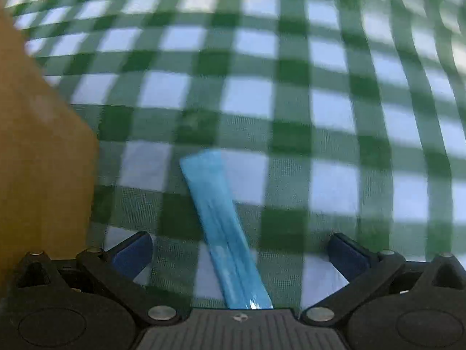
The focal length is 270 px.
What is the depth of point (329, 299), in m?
0.066
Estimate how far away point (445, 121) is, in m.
0.181
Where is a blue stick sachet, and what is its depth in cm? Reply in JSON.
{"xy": [221, 220], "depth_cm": 14.8}
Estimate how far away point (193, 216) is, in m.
0.151
